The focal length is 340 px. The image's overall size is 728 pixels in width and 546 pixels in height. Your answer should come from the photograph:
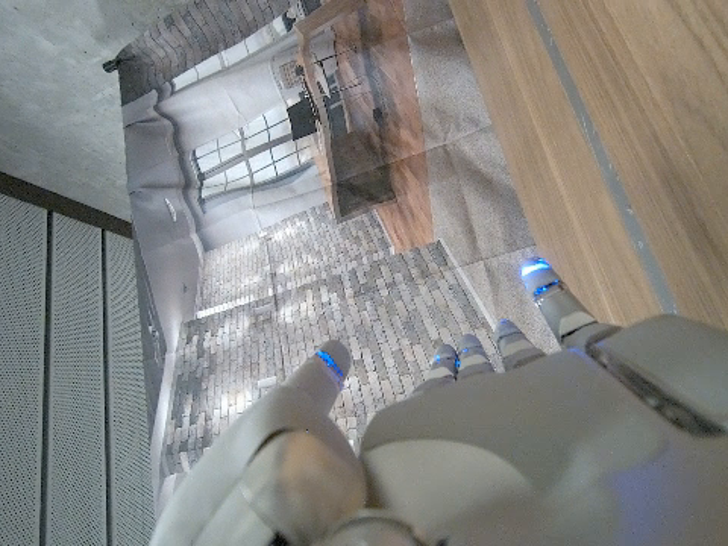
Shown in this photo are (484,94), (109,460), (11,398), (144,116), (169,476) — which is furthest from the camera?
(109,460)

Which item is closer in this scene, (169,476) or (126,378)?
(169,476)

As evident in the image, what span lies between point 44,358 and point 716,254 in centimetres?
167.4

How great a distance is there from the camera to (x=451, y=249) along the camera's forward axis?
1.874 feet

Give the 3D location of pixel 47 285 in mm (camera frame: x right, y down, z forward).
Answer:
(-1148, 47, 1301)

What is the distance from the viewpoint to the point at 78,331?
1.337 m

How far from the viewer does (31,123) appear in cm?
113.5

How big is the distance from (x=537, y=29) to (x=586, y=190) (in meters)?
0.142

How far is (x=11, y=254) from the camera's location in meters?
1.234

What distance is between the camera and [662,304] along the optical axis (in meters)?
0.221

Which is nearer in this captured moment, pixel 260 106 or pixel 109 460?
pixel 260 106

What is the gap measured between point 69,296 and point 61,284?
0.156ft

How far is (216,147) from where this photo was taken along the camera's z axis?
2.636 ft

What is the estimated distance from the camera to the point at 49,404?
1183mm

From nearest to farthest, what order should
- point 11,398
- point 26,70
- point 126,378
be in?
point 26,70 → point 11,398 → point 126,378

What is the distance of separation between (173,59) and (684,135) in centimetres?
105.7

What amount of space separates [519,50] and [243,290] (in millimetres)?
597

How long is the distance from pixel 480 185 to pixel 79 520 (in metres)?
1.553

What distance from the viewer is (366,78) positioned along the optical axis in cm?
69.6

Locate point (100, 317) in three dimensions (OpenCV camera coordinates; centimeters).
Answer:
(-106.3, 17.1, 142.9)

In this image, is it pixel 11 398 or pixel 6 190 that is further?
pixel 6 190

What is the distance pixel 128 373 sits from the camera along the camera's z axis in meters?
1.447

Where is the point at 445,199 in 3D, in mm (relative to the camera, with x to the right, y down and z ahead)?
(145, -118, 592)
